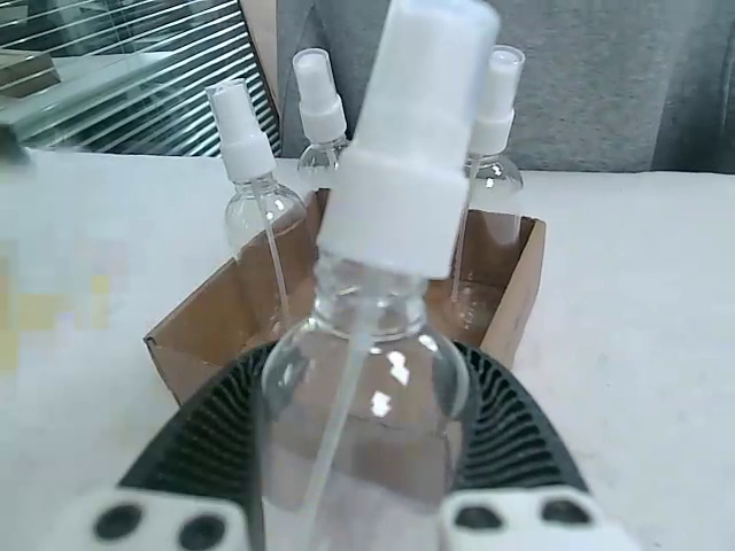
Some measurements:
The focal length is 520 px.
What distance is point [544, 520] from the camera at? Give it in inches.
3.1 in, roughly.
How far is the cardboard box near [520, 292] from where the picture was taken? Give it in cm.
The camera is 25.5 cm from the cardboard box near [520, 292].
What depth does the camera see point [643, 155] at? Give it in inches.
Close to 16.6 in.
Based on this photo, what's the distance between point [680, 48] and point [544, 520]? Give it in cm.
Estimated: 40.6 cm.
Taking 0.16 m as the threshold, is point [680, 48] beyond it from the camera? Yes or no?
Yes
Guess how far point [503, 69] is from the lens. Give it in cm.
Roughly 21.0 cm.
